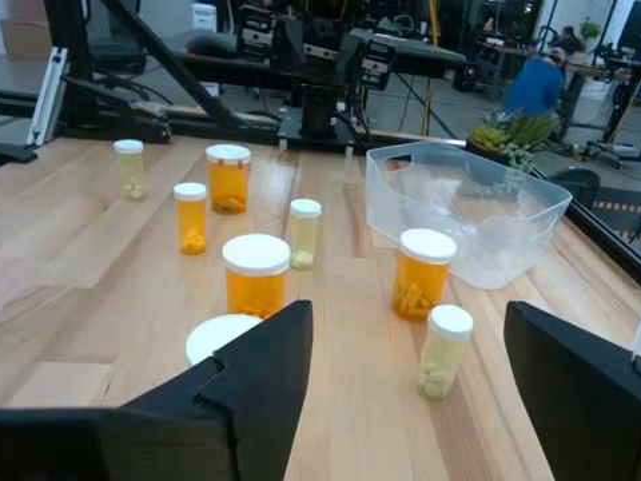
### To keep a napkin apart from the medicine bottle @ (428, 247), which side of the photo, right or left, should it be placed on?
left

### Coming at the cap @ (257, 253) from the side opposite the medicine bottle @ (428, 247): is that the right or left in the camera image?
left

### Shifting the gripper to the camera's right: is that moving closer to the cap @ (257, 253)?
no

